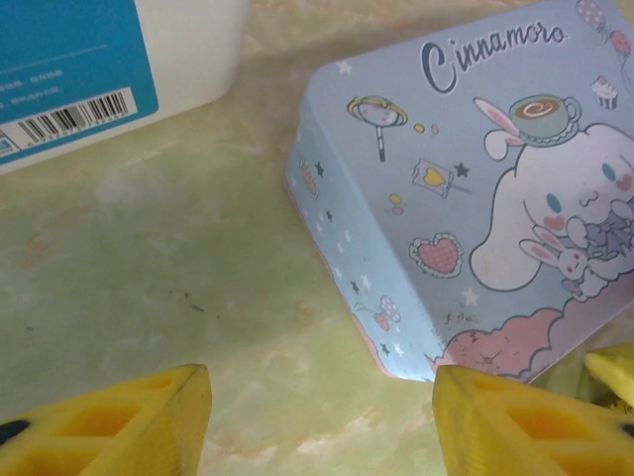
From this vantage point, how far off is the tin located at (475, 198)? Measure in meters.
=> About 0.140 meters.
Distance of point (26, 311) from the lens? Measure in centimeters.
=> Around 16.2 centimeters.
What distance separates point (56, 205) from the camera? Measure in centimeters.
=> Approximately 17.6 centimeters.
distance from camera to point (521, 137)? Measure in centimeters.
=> Point (521, 137) sits about 15.3 centimeters away.
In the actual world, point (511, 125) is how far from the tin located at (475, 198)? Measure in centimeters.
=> Looks like 3.9 centimeters.
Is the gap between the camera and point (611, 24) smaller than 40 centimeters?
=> yes
